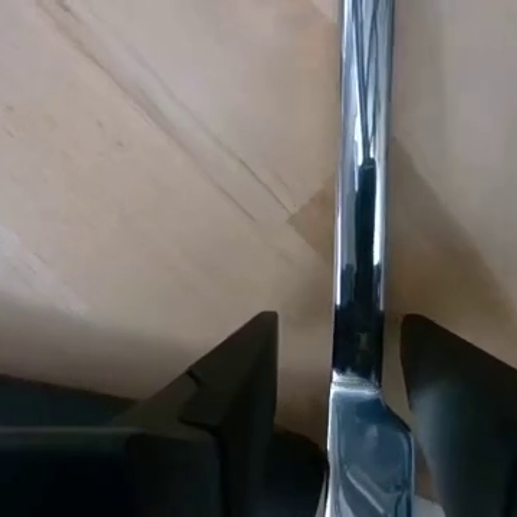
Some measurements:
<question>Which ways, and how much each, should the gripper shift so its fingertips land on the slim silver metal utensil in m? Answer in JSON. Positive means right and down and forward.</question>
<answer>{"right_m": 0.006, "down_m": 0.020, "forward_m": -0.011}</answer>
